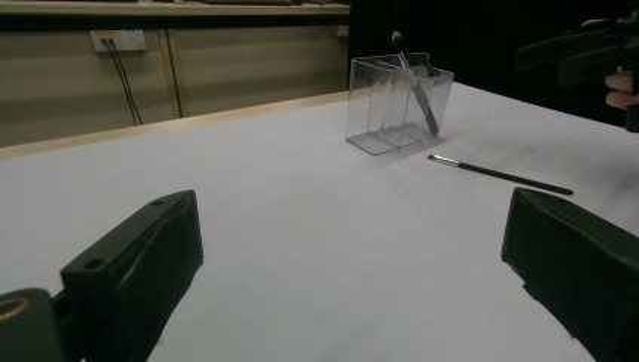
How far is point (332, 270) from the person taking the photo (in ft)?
0.757

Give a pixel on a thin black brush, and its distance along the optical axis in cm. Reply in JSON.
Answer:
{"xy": [499, 175], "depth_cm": 35.9}

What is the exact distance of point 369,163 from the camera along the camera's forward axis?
14.64 inches

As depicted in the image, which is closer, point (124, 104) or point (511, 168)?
point (511, 168)

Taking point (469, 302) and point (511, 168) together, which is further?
point (511, 168)

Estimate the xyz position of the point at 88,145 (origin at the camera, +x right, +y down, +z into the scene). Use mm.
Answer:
(-266, -41, 372)

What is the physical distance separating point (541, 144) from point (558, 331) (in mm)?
326

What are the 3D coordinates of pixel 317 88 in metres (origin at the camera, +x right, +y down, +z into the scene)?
(-0.015, -0.518, 1.823)

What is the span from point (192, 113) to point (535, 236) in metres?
1.605

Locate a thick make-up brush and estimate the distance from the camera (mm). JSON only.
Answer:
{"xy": [415, 83], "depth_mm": 368}

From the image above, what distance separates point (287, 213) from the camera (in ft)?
0.936

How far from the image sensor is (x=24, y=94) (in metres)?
1.110

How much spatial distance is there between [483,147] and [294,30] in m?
1.394

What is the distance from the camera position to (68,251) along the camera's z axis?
9.17 inches

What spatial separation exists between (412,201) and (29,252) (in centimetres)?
30.6

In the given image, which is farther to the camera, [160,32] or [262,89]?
[262,89]

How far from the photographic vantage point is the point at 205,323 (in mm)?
190

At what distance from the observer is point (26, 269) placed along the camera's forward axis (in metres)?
0.217

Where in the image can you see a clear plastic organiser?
[397,100]

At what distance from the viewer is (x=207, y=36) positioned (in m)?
1.389
